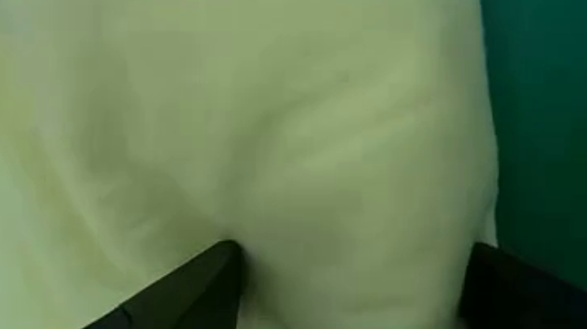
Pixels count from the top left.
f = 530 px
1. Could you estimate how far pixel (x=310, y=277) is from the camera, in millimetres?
Approx. 103 millimetres
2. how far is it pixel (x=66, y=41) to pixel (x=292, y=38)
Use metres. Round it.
Approx. 0.06 metres
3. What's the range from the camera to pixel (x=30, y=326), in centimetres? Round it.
Approx. 13 centimetres
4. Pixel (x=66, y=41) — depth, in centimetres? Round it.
Approx. 12 centimetres
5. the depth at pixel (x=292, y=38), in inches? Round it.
Approx. 4 inches
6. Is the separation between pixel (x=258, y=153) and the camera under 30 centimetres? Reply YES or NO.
YES
